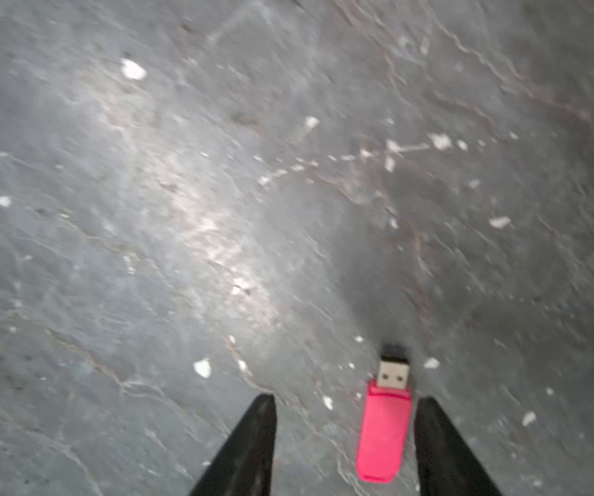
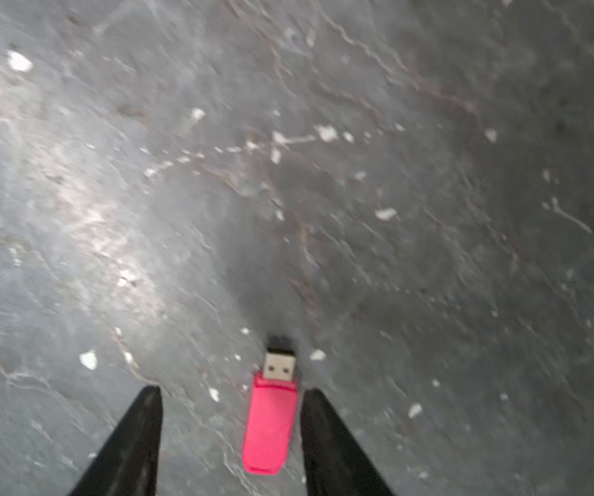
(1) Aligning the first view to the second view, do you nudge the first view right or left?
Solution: left
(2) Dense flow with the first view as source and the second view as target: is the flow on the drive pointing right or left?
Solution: left
